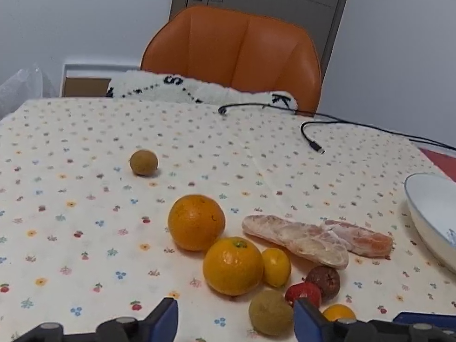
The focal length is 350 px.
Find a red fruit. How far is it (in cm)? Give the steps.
Location: (297, 289)
Opposite edges: (286, 292), (321, 295)
Apparent size = sqrt((321 - 286)^2 + (295 - 292)^2) = 35 px
Actual size: about 2.3 cm
Distance from the camera = focal length * actual size / apparent size = 350 * 2.3 / 35 = 23.0 cm
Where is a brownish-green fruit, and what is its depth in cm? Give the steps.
Location: (271, 316)
Opposite edges: (270, 289), (270, 335)
Apparent size = 335 - 289 = 46 px
Actual size: about 2.8 cm
Distance from the camera = focal length * actual size / apparent size = 350 * 2.8 / 46 = 21.3 cm
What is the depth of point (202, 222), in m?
0.237
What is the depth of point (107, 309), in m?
0.195
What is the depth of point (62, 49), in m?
1.369
